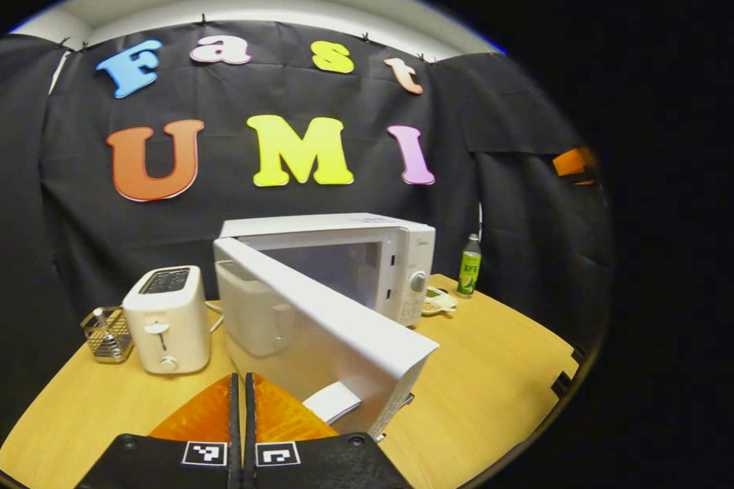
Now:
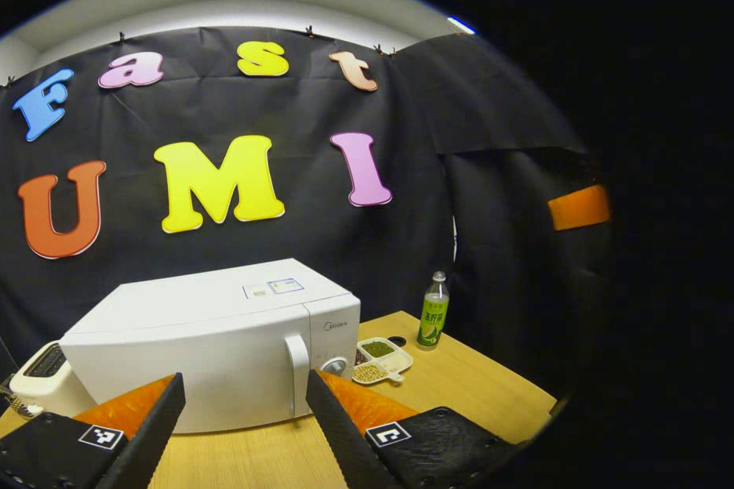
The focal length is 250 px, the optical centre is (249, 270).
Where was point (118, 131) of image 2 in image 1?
[213, 98]
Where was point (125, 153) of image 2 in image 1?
[218, 118]
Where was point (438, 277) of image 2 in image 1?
[474, 237]
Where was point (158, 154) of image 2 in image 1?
[250, 122]
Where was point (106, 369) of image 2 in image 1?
hidden
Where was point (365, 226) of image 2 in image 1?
[414, 200]
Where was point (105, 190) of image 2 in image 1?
[201, 145]
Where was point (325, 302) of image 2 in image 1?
[414, 226]
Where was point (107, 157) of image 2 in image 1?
[203, 118]
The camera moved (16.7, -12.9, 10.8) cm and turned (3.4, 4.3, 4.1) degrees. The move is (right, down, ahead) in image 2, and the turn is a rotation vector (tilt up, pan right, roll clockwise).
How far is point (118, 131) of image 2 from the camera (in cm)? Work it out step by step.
Same point in image 1: (213, 98)
Lens distortion: too large to triangulate
Depth ≈ 54.4 cm
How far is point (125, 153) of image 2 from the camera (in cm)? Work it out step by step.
Same point in image 1: (218, 118)
Lens distortion: too large to triangulate
Depth ≈ 56.3 cm
